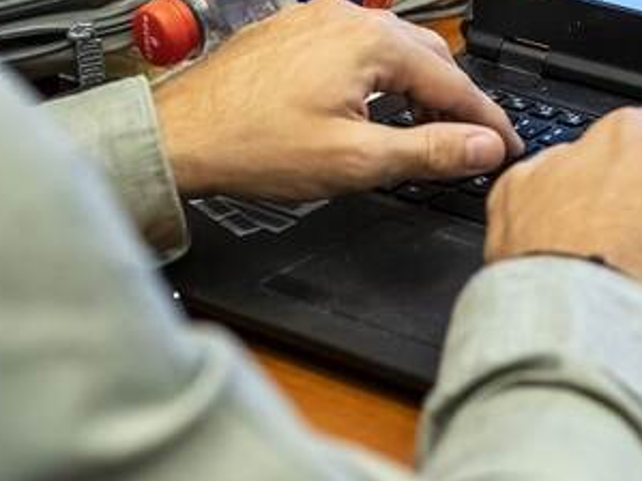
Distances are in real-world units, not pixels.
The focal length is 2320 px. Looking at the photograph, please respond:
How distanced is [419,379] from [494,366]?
6.6 inches

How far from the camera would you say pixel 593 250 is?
1002 mm

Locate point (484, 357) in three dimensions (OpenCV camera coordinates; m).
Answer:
(0.06, 0.05, 0.92)

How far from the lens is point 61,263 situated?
2.21 ft

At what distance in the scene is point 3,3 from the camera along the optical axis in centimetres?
136

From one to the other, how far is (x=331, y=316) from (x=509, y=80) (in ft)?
0.85

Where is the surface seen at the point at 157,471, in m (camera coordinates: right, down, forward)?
(-0.05, 0.07, 0.70)

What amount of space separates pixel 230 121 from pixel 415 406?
0.21 meters

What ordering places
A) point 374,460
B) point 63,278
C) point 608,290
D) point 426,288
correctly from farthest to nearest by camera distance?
1. point 426,288
2. point 608,290
3. point 374,460
4. point 63,278

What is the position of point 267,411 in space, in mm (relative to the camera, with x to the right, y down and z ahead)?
(-17, 54, 741)

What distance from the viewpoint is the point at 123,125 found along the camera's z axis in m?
1.22

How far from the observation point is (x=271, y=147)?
1210 millimetres

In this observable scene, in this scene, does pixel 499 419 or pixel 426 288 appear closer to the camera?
pixel 499 419

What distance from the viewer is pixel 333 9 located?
1.26 m

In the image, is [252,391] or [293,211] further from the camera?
[293,211]

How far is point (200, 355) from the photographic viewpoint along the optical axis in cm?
73

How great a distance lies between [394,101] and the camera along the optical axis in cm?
129

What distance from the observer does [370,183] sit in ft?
3.95

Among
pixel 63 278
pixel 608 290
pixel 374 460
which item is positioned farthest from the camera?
pixel 608 290

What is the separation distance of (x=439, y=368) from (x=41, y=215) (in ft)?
1.38

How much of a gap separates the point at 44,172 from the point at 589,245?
38 cm

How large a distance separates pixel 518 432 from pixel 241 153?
37 centimetres
